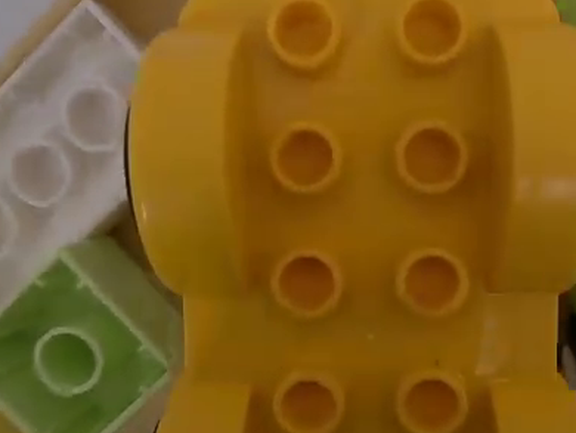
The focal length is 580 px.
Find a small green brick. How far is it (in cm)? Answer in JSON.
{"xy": [81, 348], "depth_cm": 11.4}
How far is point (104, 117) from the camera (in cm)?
11.7
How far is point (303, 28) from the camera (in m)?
0.07
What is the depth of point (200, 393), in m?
0.07
